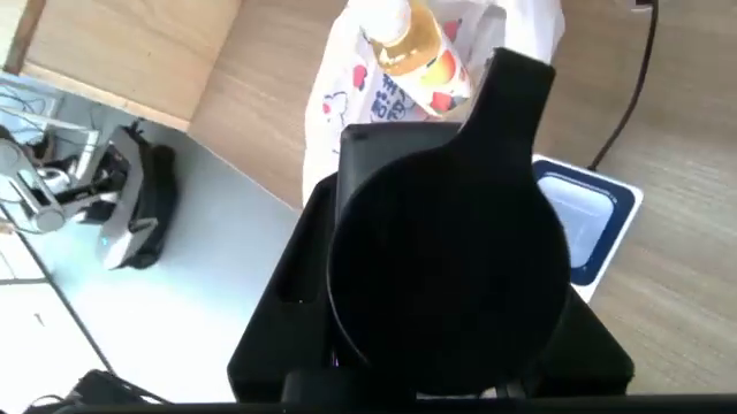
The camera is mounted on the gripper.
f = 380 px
- What's the camera depth reading for the point at (165, 280), in centimeters? Digits only.
= 186.9
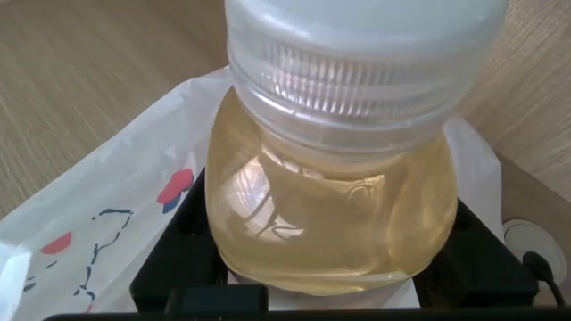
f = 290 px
- What's the camera depth reading for the point at (72, 126), in centimeters? Digits only.
= 27.0
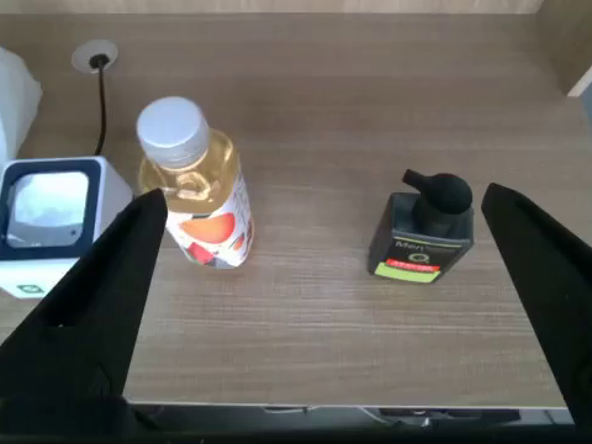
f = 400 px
- What's the camera depth reading for the point at (137, 86), in centimeters? Digits only.
= 47.8
